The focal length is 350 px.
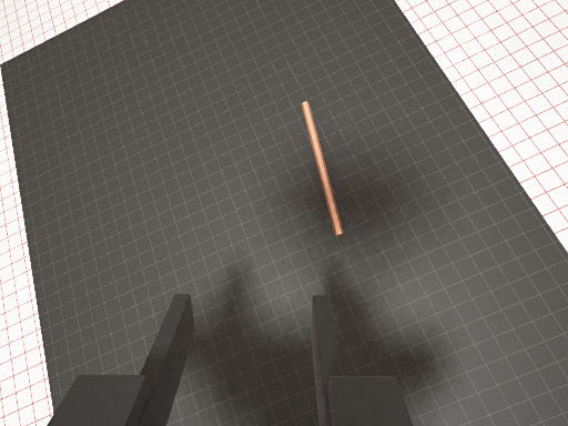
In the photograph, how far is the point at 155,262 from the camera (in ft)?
0.659

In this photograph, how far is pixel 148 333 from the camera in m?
0.191

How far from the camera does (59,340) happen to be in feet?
0.656

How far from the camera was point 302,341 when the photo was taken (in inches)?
6.87

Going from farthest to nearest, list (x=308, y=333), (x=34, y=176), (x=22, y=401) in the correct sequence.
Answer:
(x=34, y=176) → (x=22, y=401) → (x=308, y=333)

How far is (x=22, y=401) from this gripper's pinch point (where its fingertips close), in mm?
169

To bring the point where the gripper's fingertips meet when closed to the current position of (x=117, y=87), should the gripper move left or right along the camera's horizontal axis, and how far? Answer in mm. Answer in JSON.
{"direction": "left", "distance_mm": 103}

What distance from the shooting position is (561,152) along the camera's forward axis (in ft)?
0.572

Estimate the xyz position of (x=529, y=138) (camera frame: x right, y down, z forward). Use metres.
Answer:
(0.125, -0.038, 0.179)

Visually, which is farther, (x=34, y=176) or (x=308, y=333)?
(x=34, y=176)

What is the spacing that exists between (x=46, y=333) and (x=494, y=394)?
0.765ft

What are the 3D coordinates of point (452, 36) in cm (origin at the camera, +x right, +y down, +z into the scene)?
(9.6, -10.1, 20.3)

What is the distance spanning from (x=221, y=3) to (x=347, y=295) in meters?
0.210

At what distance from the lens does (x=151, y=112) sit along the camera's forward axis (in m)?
0.229

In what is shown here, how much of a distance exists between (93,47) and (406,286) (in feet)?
0.868

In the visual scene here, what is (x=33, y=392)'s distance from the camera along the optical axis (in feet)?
0.641

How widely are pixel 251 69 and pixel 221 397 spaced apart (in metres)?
0.189

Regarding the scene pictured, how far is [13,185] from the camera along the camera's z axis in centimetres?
23.7

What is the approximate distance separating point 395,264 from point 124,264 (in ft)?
0.493

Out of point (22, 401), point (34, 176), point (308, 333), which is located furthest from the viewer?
point (34, 176)

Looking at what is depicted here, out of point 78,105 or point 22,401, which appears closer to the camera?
point 22,401

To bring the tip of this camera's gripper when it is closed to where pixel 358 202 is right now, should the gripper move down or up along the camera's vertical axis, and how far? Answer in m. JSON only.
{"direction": "up", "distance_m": 0.039}

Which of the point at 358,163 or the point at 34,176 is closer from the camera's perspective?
the point at 358,163

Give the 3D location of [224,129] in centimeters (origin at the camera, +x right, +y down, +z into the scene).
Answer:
(-3.6, -5.1, 21.5)

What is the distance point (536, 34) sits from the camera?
0.633 ft

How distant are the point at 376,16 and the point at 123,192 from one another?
0.189 m

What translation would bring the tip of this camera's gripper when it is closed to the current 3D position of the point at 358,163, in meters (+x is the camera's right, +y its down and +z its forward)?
(0.051, -0.061, 0.073)
